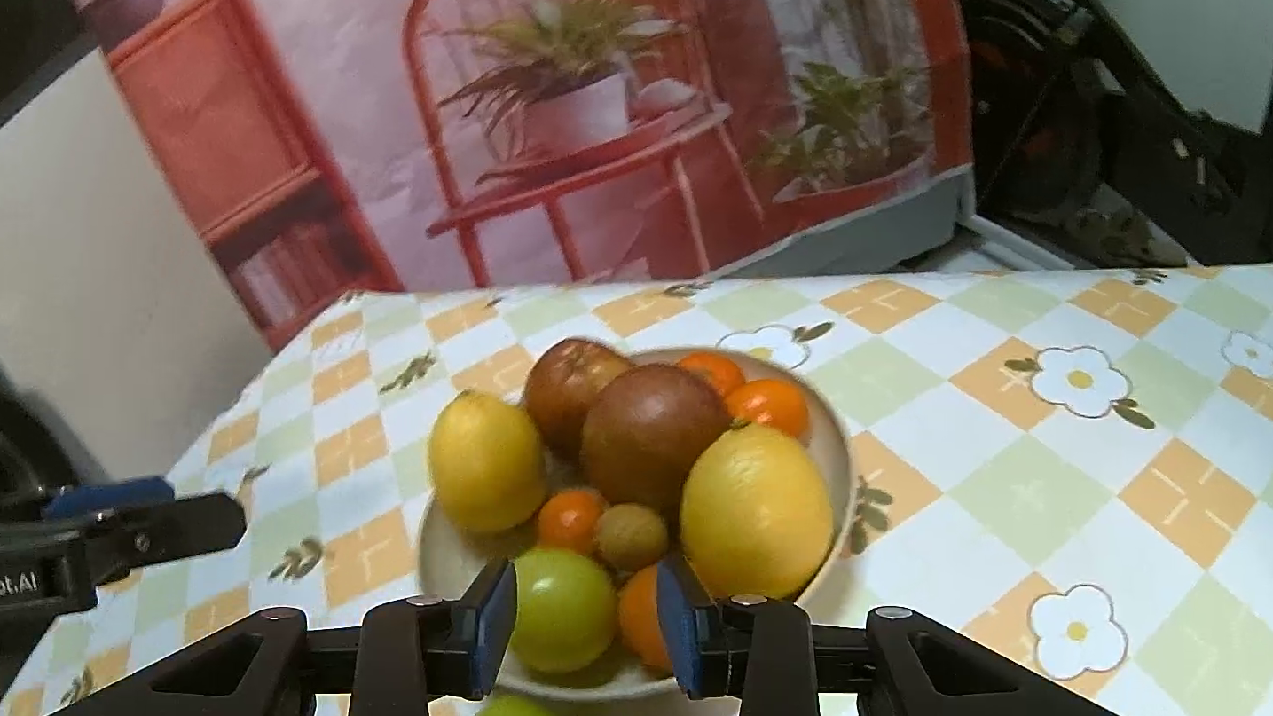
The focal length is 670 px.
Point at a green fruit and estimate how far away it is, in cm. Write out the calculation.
Position in the image: (568, 601)
Endpoints: (561, 673), (568, 550)
Apparent span = √((568 − 561)² + (673 − 550)²) = 123 px
Real span ≈ 4.6 cm
Distance from the camera = focal length × real span / apparent span = 670 × 4.6 / 123 = 25.1 cm
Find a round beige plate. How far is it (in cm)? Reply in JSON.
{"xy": [449, 557], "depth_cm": 30.6}
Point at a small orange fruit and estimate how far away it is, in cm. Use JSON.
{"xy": [641, 633], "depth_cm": 22.3}
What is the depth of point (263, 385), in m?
0.57
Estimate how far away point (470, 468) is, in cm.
29.2
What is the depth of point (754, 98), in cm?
89.0
